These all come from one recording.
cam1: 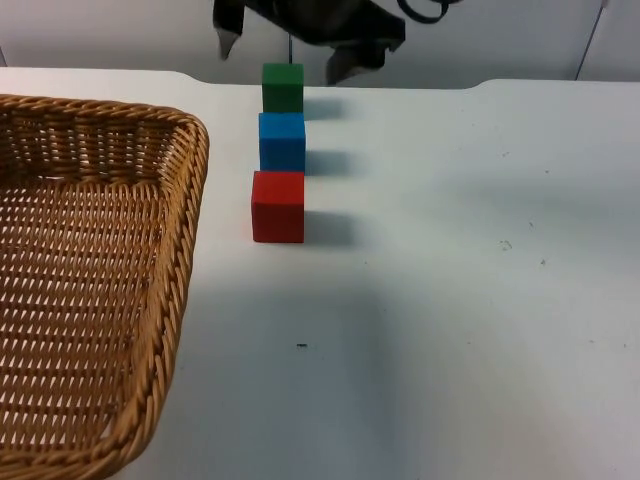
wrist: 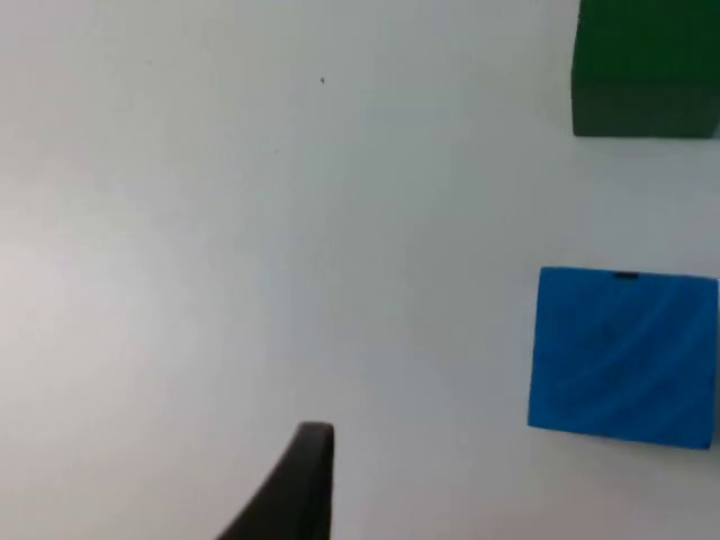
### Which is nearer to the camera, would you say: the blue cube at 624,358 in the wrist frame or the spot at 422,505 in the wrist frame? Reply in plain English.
Between the blue cube at 624,358 in the wrist frame and the spot at 422,505 in the wrist frame, the one more in the foreground is the blue cube at 624,358 in the wrist frame.

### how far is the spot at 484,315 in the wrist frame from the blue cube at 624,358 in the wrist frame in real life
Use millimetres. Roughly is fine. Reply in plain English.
distance from the blue cube at 624,358 in the wrist frame to the spot at 484,315 in the wrist frame is roughly 79mm

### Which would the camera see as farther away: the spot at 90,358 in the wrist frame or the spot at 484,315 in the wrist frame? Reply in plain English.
Measured from the camera, the farther of the spot at 90,358 in the wrist frame and the spot at 484,315 in the wrist frame is the spot at 90,358 in the wrist frame.

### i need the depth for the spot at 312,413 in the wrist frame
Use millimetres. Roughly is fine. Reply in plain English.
The picture puts the spot at 312,413 in the wrist frame at a depth of 285mm.

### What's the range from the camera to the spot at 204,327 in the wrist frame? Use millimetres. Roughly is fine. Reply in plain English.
The distance from the camera to the spot at 204,327 in the wrist frame comes out to 311mm.

